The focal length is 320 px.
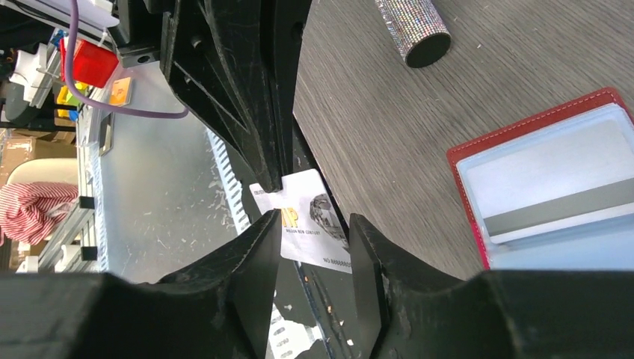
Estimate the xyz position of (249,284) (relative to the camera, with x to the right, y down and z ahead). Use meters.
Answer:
(-0.018, 0.027, 0.083)

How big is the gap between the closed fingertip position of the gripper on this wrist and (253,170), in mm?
47

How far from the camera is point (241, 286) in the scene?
7.5cm

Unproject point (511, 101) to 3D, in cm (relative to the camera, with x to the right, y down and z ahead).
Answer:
(13.8, -5.7, 23.0)

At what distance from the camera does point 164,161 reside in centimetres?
52.4

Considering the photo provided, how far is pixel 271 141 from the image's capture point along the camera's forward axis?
15.5cm

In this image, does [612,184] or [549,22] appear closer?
[612,184]

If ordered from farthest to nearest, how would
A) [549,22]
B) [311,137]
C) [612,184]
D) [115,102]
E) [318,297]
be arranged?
[115,102] > [311,137] > [318,297] > [549,22] > [612,184]

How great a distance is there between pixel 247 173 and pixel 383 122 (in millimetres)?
178

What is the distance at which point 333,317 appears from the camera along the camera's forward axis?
11.34 inches

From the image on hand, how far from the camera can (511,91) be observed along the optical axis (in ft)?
0.758

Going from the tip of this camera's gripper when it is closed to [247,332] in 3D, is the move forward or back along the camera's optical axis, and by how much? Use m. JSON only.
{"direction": "back", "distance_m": 0.069}

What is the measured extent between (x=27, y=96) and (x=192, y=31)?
1451 mm

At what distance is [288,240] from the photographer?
17.8cm

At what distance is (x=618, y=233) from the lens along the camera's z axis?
17.8 cm

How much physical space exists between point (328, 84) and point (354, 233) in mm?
252

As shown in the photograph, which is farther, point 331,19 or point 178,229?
point 178,229

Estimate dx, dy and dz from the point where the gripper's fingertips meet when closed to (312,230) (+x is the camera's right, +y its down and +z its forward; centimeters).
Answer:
(0.0, 0.8, 1.2)

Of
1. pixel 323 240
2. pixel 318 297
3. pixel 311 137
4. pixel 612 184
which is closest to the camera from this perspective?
pixel 323 240

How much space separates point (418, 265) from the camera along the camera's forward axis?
0.083 m

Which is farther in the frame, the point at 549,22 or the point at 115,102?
the point at 115,102

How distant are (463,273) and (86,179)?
0.812 metres

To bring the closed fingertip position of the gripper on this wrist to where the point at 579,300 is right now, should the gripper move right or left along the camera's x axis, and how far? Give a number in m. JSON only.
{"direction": "right", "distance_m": 0.029}

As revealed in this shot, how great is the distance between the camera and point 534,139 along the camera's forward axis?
0.689 ft

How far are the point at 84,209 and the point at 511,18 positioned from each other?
2.600 ft

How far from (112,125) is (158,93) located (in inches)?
7.97

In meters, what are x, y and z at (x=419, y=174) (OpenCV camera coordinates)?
(0.082, -0.005, 0.263)
